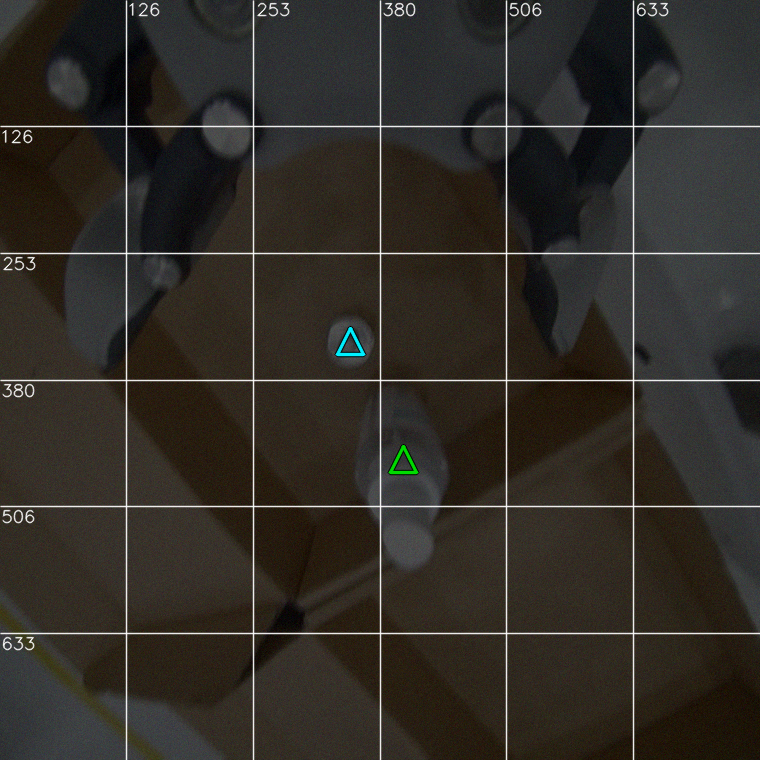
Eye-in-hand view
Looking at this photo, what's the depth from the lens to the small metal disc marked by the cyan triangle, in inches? Somewhere near 7.3 inches.
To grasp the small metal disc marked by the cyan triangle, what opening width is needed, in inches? 1.0 inches or so.
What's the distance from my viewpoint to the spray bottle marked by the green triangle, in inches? Around 5.2 inches.
